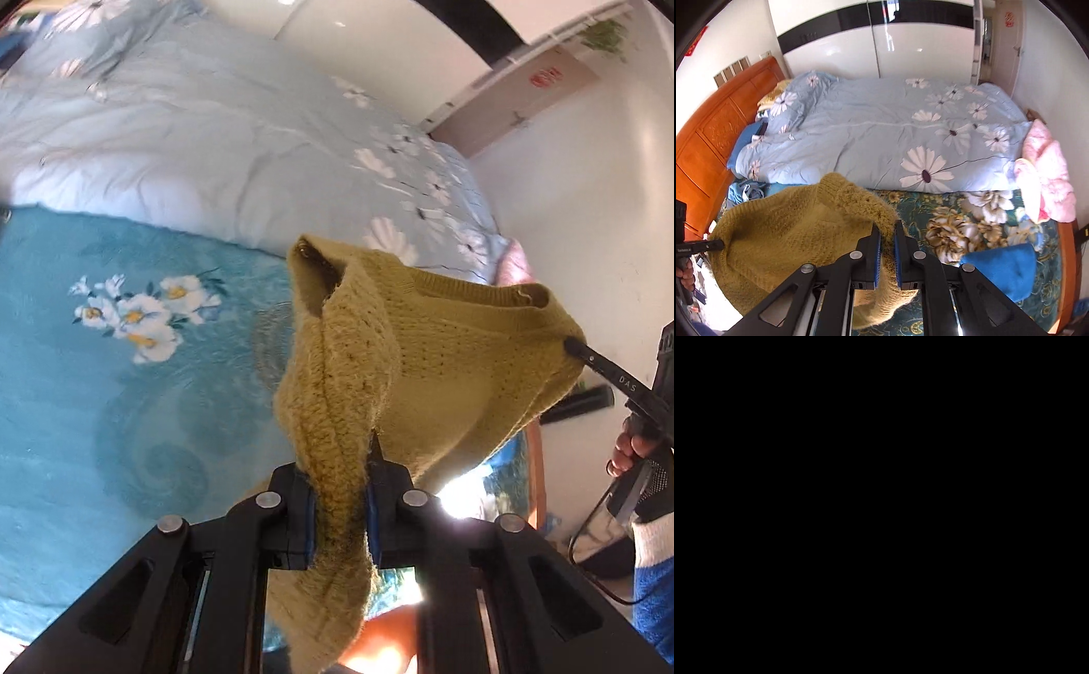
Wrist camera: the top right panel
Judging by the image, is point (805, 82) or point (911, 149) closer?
point (911, 149)

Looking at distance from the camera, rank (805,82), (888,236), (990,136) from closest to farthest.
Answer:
(888,236), (990,136), (805,82)

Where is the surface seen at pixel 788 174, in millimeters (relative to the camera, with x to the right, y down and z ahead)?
(-415, -28, 599)

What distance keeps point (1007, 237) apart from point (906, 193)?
0.383 metres

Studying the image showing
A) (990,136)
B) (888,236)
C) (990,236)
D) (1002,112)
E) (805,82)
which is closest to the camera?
(888,236)

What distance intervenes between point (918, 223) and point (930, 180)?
14.3 cm

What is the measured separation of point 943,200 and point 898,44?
110.8cm

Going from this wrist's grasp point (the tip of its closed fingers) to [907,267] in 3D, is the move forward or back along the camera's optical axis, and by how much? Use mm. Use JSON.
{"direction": "back", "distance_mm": 59}

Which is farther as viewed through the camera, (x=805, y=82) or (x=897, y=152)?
(x=805, y=82)

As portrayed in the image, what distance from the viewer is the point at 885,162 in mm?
537

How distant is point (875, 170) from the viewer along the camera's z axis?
0.536 metres

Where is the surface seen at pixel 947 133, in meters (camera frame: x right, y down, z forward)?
(0.245, -0.181, 0.561)

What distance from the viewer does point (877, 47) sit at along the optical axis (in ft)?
2.877

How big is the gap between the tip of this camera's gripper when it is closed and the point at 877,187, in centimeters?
40.6

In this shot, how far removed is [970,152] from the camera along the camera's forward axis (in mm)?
505

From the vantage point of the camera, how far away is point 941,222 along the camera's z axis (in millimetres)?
446

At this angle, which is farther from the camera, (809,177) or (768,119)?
(768,119)

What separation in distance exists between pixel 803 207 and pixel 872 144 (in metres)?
0.434

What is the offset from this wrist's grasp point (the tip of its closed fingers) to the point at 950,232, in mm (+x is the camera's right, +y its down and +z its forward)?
(194, 116, 296)

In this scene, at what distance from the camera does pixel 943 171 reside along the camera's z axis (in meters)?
0.504

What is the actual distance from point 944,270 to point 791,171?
689 mm

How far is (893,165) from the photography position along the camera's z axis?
0.529 meters

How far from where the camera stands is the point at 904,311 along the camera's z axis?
309 mm

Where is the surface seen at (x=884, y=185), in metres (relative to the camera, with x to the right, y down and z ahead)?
(0.000, 0.018, 0.527)

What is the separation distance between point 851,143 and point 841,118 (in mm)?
212

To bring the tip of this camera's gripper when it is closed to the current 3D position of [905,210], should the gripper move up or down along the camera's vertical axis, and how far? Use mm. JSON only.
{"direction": "down", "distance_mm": 55}

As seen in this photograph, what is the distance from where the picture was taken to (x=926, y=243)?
417 millimetres
